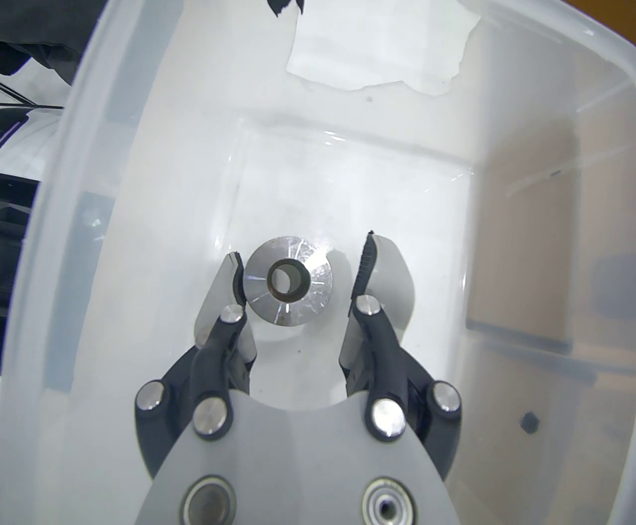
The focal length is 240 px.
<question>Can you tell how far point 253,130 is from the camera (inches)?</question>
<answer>6.1 inches.</answer>
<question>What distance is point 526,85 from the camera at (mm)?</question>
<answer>100 millimeters.</answer>
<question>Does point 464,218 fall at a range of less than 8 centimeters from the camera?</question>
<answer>No.</answer>
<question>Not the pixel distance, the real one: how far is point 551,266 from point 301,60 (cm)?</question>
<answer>19.8 centimeters.</answer>
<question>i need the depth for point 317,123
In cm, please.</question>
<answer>15.5 centimeters.</answer>
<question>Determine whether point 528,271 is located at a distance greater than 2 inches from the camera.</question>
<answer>Yes.</answer>
